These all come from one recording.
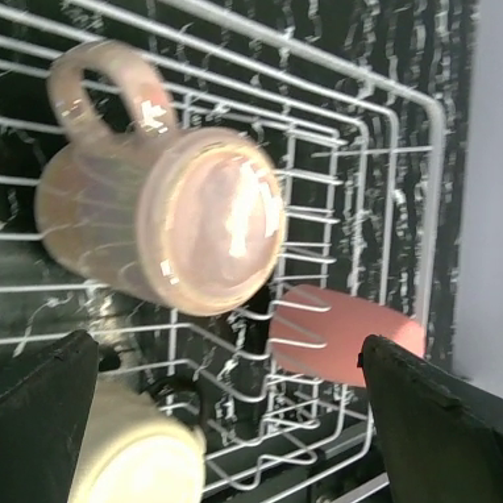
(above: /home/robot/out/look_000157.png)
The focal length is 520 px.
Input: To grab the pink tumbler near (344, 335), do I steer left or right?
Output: right
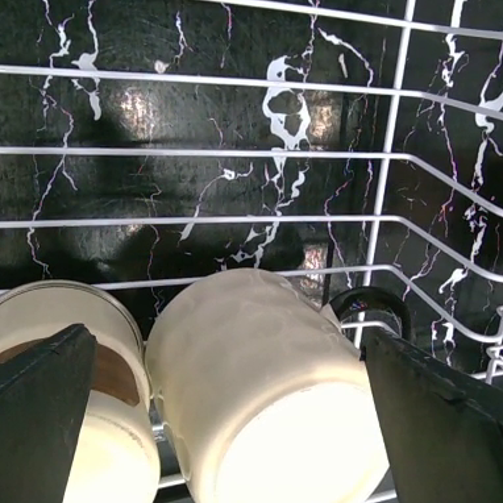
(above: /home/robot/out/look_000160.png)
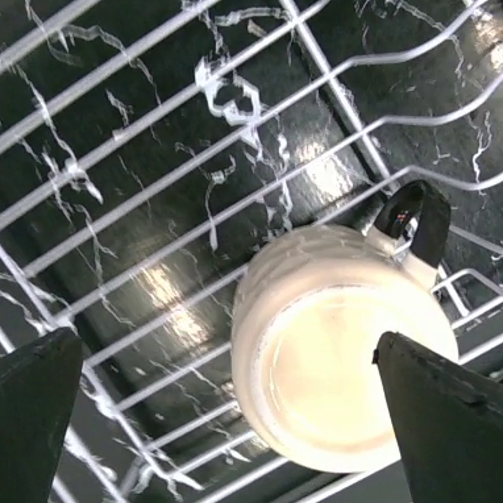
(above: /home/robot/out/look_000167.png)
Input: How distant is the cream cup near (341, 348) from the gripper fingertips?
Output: about 4.9 centimeters
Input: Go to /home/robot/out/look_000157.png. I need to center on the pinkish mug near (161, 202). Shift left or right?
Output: left
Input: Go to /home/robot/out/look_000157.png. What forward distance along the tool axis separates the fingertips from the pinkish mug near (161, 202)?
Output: about 7.3 centimeters
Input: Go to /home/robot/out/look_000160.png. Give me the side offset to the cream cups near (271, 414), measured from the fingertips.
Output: right by 1.3 centimeters
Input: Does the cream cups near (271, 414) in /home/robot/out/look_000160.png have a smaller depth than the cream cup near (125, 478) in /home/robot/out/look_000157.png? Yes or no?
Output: yes
